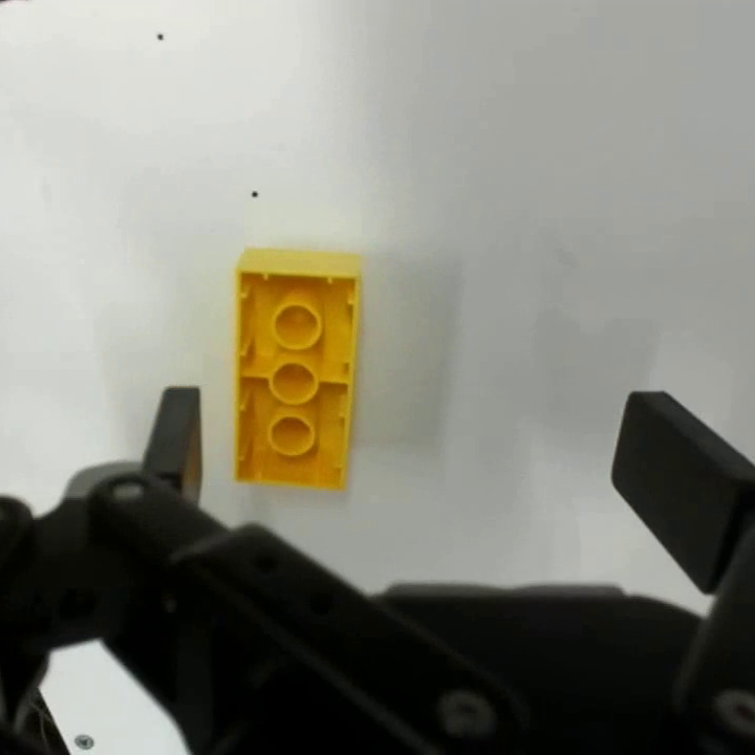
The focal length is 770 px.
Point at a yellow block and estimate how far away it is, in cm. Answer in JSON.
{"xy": [296, 284], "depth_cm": 20.1}
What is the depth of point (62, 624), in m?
0.113
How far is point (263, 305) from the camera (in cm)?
20.4
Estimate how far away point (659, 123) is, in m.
0.189
